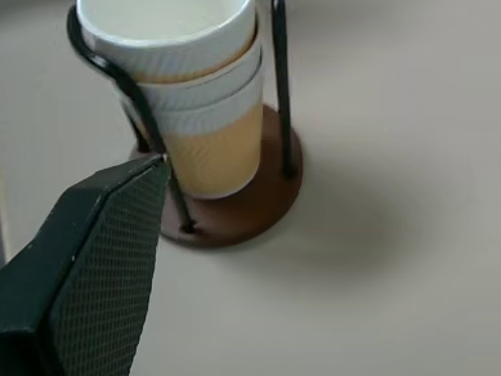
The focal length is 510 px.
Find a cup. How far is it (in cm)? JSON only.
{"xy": [165, 7], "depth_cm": 21.5}
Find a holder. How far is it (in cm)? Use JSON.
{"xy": [228, 220], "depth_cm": 27.6}
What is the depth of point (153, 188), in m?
0.094
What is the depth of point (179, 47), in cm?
18.3
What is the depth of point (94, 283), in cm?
6.7
